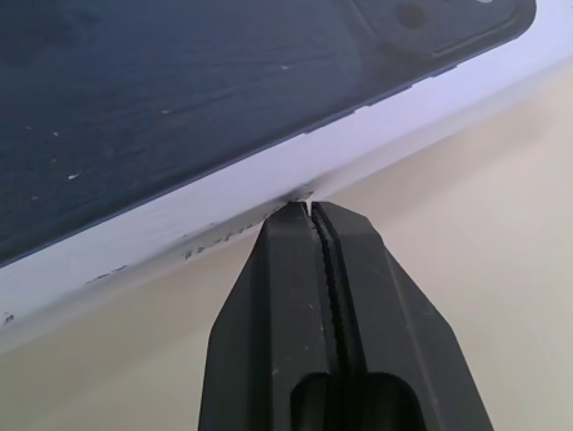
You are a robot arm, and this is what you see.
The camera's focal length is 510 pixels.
If you measured straight from the spot at pixel (86,219) to the spot at pixel (343,13) with a ruler, what would you get in meters? Return JSON.
=> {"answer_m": 0.062}
If you measured straight from the spot at pixel (370,377) to the spot at pixel (289,194) with a ruler, what would you get in meters? Return JSON.
=> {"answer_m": 0.039}
If you measured straight from the spot at pixel (197,16) to the spot at pixel (314,92) with a ruler, what would you get in meters? Return JSON.
=> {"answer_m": 0.026}
From where the camera is, is the spot at pixel (521,39) the more distant one compared to the spot at pixel (86,219)? Return JSON.
=> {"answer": true}
Is the spot at pixel (370,377) nearer to the camera than the spot at pixel (314,92), or the other way round? Return JSON.
=> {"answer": "spot at pixel (370,377)"}
How far is the spot at pixel (343,13) from where the picture was taken in meters? Return JSON.
=> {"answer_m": 0.099}
What's the range from the camera to the spot at pixel (289,194) in meters? Return JSON.
=> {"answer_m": 0.091}
